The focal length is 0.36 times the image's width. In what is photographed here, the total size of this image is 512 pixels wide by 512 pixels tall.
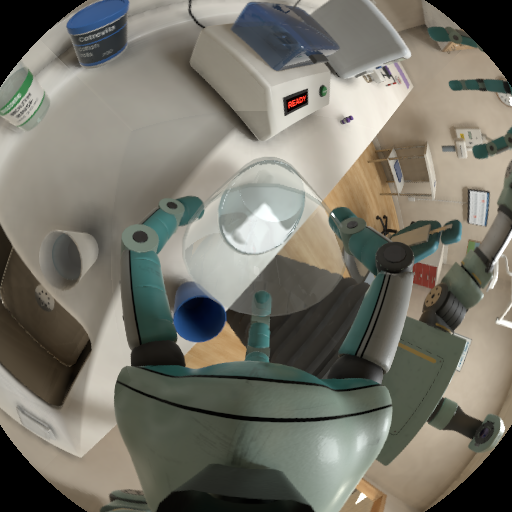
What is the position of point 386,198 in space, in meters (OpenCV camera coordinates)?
(1.991, -0.877, 2.237)

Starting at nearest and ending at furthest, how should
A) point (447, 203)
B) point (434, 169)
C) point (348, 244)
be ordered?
point (348, 244) < point (434, 169) < point (447, 203)

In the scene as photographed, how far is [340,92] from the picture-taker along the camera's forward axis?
0.345m

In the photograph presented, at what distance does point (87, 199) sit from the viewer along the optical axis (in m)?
0.173

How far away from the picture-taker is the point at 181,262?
25.8 cm

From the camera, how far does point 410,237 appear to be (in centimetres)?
120.2

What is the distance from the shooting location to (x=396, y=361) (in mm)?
242

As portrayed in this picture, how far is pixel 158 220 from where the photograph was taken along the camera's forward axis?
8.1 cm

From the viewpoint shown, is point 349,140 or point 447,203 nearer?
point 349,140

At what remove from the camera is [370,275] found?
31.43 inches

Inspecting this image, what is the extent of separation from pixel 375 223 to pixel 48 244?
109.88 inches

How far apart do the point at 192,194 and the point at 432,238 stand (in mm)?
1596

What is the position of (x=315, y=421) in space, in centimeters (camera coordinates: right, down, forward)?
(0.9, 2.6, 2.0)

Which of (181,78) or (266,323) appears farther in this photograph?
(181,78)

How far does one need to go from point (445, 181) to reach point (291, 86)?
2.827m

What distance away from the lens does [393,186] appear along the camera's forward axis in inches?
85.91

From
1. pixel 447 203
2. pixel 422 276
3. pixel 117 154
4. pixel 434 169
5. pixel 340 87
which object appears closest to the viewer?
pixel 117 154

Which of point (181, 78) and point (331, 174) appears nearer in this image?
point (181, 78)

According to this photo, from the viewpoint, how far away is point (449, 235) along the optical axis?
0.783m

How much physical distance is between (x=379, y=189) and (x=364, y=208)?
57.0cm

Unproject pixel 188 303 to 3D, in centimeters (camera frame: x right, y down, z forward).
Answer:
(-10.6, 7.4, 27.0)

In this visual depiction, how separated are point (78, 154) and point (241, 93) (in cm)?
25.4

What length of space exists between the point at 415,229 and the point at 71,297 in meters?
1.988
